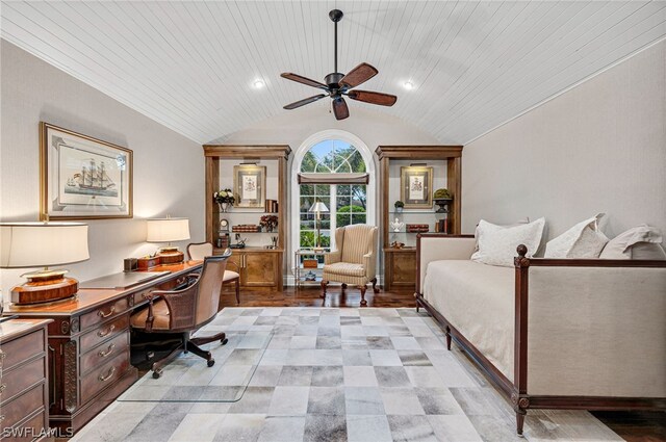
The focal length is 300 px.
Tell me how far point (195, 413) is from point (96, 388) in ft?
2.19

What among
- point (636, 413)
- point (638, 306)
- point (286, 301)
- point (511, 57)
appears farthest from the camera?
point (286, 301)

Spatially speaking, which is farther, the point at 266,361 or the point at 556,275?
the point at 266,361

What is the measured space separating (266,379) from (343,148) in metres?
4.18

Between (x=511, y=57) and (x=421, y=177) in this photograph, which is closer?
(x=511, y=57)

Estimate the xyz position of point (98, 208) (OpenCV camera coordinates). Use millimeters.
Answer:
(-2223, -118, 2799)

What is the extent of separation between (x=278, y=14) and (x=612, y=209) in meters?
3.25

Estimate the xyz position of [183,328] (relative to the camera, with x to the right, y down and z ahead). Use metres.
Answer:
(-1.18, 0.85, 2.34)

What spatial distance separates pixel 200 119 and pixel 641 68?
4613mm

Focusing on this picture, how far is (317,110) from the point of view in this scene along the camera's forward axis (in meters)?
5.36

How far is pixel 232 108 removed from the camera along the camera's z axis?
4.34 meters

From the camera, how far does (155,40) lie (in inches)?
103

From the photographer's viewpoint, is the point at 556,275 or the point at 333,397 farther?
the point at 333,397

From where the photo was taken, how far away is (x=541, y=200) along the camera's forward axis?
10.0ft

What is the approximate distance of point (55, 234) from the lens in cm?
180

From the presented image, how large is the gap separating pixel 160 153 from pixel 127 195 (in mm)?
892

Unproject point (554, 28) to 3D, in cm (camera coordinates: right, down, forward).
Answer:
(173, -150, 231)

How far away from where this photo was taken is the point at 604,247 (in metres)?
2.13

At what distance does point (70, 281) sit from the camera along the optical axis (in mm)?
2008

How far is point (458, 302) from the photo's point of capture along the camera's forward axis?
2576mm

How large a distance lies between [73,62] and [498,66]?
383 centimetres

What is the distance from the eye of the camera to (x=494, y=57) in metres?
2.87

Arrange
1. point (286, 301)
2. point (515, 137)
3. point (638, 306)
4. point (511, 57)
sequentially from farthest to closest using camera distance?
point (286, 301) > point (515, 137) > point (511, 57) > point (638, 306)
